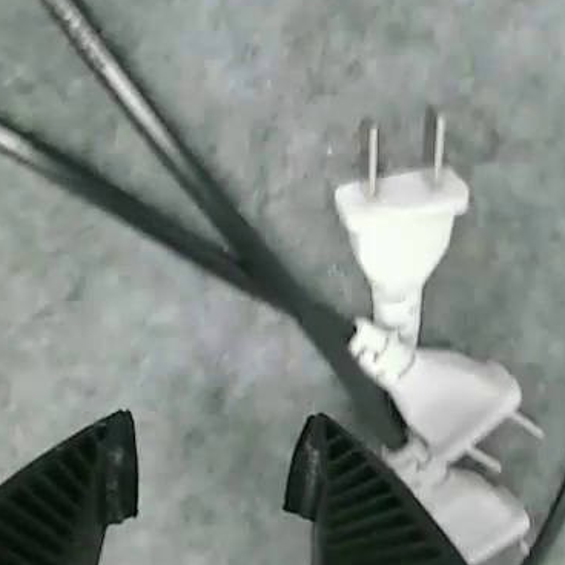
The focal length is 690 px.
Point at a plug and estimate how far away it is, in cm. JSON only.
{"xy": [399, 214], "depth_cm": 13.7}
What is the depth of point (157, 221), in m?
0.143
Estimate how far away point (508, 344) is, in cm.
16.1
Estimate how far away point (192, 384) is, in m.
0.161
